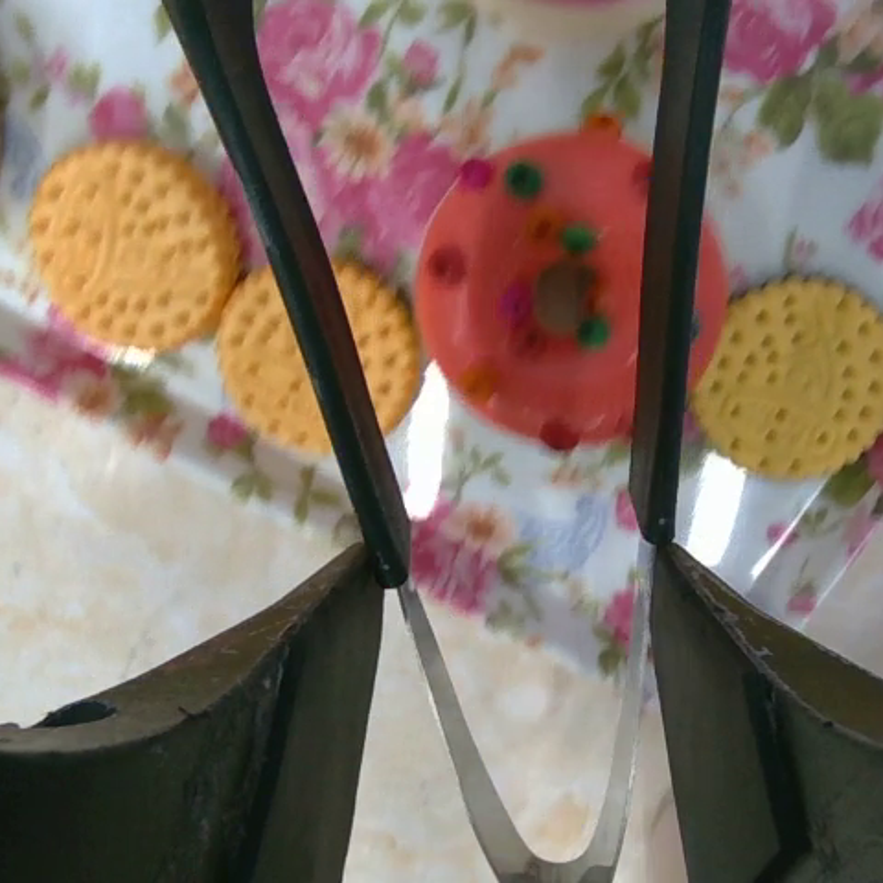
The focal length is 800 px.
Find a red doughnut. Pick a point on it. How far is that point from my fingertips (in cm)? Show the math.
Where the fingertips would meet: at (516, 557), depth ≈ 14.9 cm
Red doughnut: at (528, 262), depth ≈ 16.1 cm
Forward = object depth - fingertip depth = 16.1 - 14.9 = 1.2 cm
Right of the fingertips ≈ 0.2 cm
Down from the fingertips ≈ -5.8 cm
Distance = sqrt(forward^2 + right^2 + down^2) = sqrt(1.2^2 + 0.2^2 + (-5.8)^2) = 5.9 cm
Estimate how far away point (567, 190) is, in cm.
15.4
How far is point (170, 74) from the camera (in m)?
0.179
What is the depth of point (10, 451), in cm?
21.4
